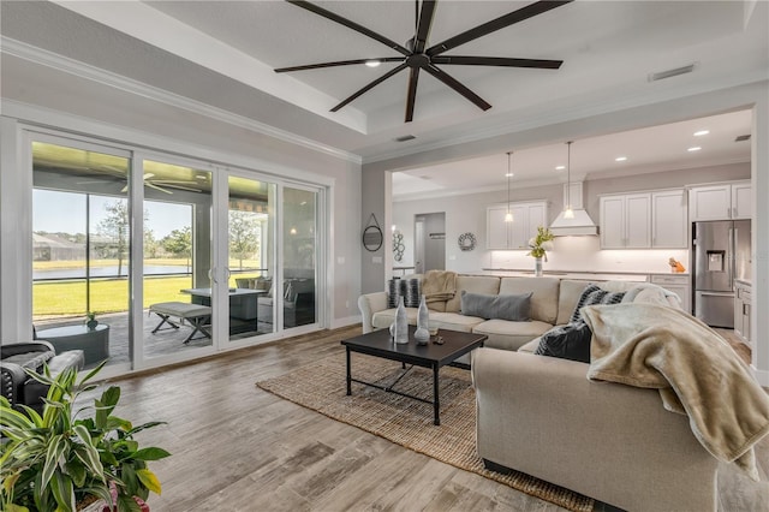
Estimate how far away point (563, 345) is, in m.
1.857
